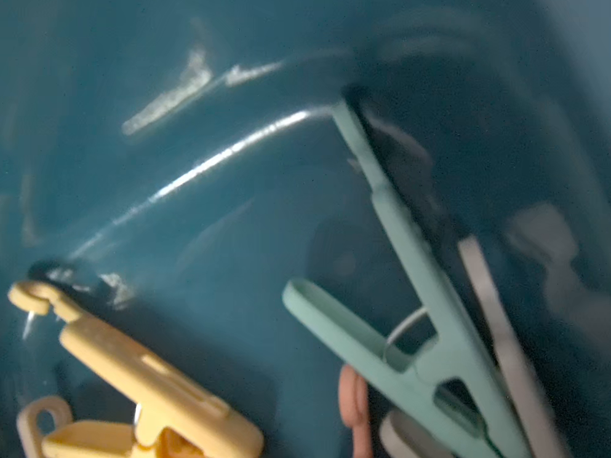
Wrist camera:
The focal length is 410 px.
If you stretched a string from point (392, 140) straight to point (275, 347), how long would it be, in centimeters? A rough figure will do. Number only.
5

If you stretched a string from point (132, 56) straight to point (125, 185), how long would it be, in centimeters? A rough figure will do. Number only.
4

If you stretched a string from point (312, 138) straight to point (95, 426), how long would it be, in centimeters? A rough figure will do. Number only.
9

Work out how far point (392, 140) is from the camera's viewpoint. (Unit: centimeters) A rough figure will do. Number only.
9

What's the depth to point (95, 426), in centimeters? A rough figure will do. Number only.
12

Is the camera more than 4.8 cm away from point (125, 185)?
Yes.

